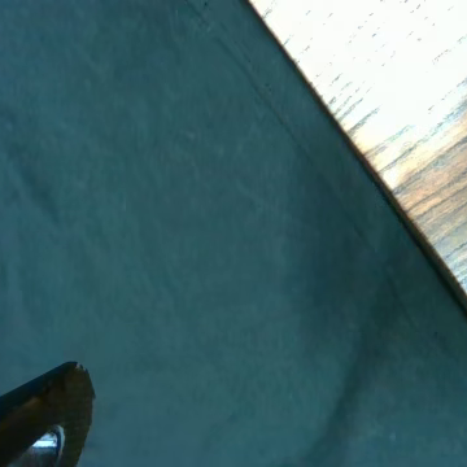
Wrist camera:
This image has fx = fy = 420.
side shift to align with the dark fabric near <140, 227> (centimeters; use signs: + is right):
-7.7
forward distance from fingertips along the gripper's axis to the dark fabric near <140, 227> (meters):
0.126
